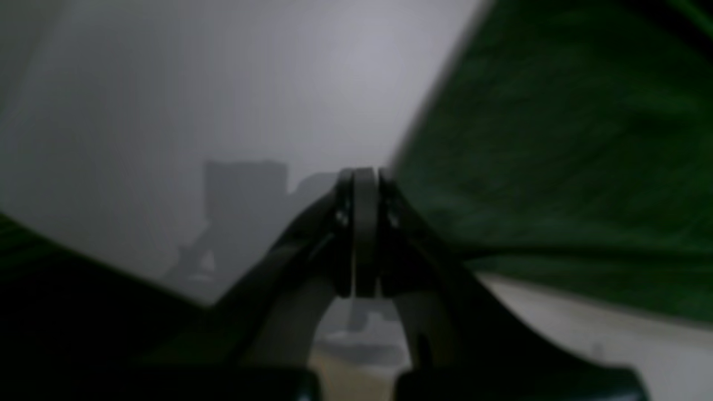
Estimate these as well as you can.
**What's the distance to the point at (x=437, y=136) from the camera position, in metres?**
0.148 metres.

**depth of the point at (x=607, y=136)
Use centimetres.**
13.6 centimetres.

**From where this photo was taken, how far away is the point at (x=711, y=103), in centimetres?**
12.4 centimetres.

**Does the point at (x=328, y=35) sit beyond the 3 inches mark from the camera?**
Yes.

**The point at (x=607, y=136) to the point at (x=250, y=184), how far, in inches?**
7.1 inches.

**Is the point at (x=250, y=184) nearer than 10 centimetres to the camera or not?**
No.

